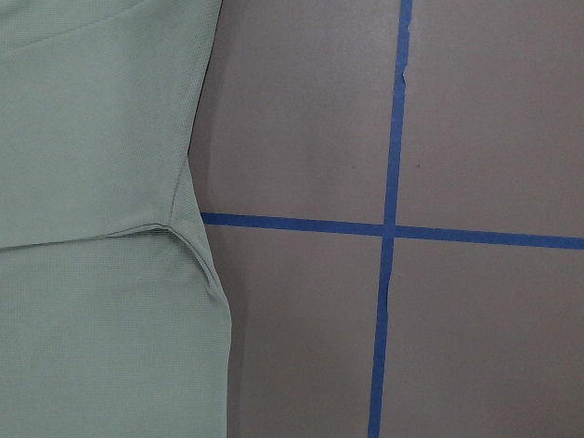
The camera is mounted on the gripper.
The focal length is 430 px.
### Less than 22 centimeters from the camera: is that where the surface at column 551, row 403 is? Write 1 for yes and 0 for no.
0

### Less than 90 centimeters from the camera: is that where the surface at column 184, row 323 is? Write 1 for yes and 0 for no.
1

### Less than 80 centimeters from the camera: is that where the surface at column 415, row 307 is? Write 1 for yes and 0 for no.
1

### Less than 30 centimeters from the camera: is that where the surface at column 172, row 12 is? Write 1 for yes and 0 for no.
0

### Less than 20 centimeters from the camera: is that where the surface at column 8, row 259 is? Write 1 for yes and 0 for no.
0

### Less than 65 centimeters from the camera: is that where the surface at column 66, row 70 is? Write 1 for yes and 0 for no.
1

